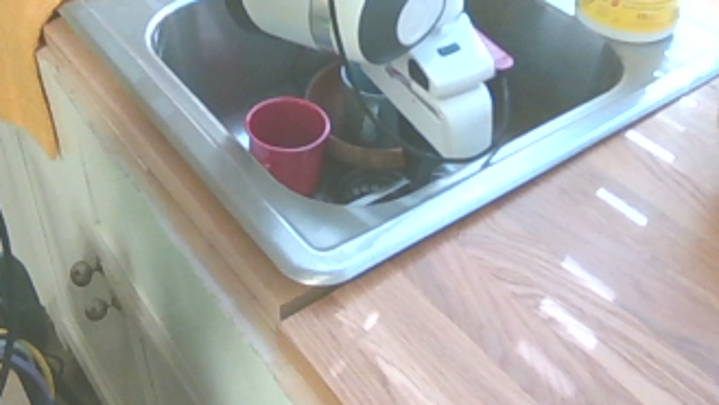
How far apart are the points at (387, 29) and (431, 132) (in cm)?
17.9
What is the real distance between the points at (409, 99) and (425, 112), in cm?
2.9
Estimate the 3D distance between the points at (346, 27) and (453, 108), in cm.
14.6
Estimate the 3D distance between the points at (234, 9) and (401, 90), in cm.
20.5
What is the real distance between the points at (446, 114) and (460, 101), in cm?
1.7
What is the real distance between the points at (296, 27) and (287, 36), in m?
0.020
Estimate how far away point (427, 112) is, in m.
0.800
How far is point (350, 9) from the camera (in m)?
0.654
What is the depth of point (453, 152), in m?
0.769
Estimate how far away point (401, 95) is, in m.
0.845
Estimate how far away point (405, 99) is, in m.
0.839
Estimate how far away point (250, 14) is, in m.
0.712
